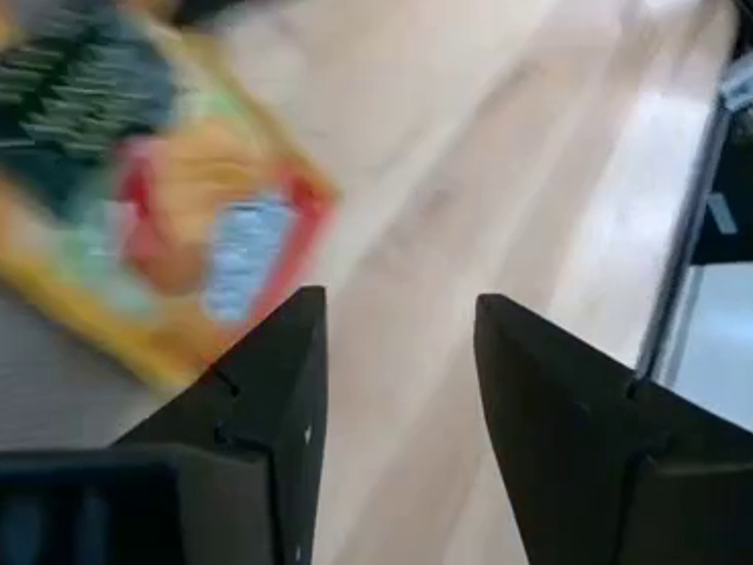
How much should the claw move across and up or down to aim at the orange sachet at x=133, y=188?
I'd say 2.0 inches left and 0.6 inches up.
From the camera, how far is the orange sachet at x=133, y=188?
Depth: 5.0 inches.
